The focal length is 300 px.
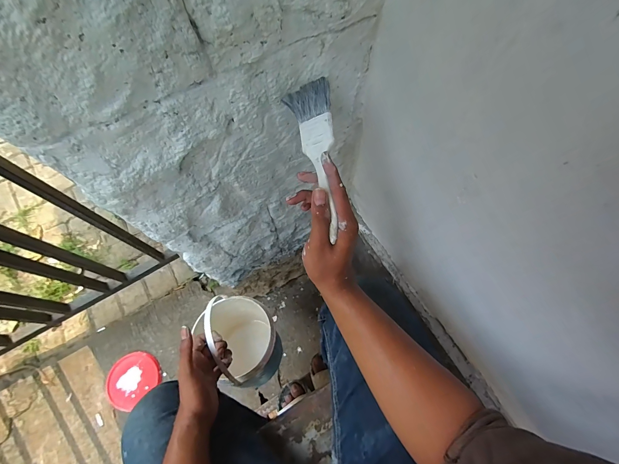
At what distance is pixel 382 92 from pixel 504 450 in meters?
0.452

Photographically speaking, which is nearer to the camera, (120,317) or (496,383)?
(496,383)

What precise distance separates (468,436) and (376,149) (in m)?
0.435

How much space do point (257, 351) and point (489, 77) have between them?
2.527 feet

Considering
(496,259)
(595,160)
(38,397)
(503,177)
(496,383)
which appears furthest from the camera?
(38,397)

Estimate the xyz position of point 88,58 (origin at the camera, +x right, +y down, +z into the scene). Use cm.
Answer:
(-18.7, -14.7, 25.1)

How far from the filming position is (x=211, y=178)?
1.490 ft

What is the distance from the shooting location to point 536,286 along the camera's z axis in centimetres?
35.5

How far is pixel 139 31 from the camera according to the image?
0.251m

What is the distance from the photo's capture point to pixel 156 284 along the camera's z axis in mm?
1155

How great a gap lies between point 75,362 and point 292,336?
77.7cm

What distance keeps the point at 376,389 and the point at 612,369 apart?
25.5 centimetres

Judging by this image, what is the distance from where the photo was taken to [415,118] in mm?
399

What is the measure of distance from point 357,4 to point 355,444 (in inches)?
22.23

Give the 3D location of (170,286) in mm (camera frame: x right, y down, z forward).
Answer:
(-541, 213, 1155)

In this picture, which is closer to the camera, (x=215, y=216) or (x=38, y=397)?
(x=215, y=216)

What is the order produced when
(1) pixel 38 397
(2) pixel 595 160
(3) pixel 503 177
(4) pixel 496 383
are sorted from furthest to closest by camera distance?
(1) pixel 38 397 > (4) pixel 496 383 > (3) pixel 503 177 > (2) pixel 595 160

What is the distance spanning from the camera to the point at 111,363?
3.469ft

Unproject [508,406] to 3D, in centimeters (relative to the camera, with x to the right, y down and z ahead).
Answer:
(39.4, 34.7, 58.9)

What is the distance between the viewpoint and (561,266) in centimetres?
30.7

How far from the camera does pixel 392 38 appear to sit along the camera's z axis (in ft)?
1.184

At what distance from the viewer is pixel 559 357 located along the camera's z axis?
0.383 meters

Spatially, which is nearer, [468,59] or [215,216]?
[468,59]
